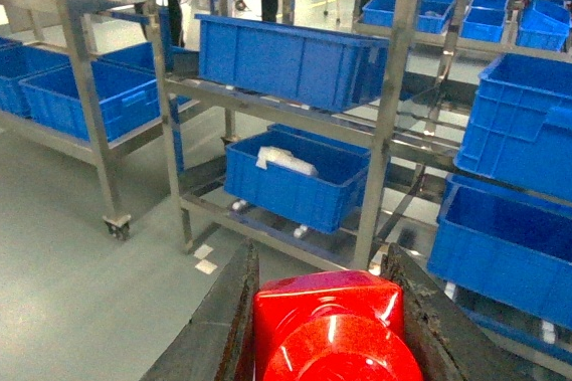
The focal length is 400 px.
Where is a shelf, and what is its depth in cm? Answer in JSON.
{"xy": [388, 115], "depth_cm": 83.6}
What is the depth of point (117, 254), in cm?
148.4
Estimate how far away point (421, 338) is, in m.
0.074
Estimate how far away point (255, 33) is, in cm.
100.4
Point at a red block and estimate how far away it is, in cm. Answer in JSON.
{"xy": [334, 336], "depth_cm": 6.9}
